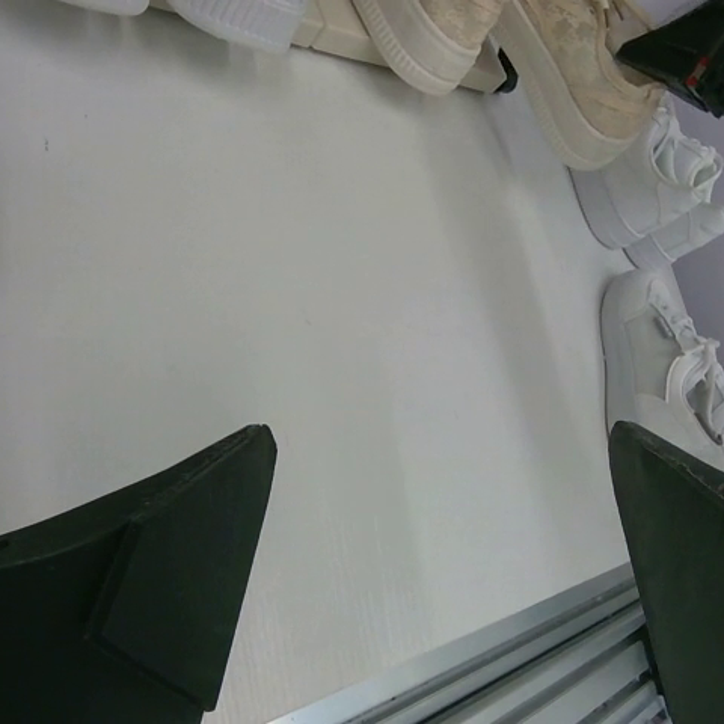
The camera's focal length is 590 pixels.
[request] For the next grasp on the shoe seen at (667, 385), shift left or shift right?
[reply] right
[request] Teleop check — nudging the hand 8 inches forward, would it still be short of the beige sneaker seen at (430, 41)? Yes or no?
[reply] yes
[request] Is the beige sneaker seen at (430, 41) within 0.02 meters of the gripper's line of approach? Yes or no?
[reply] no
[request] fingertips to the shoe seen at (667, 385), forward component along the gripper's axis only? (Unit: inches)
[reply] approx. 9.7 inches
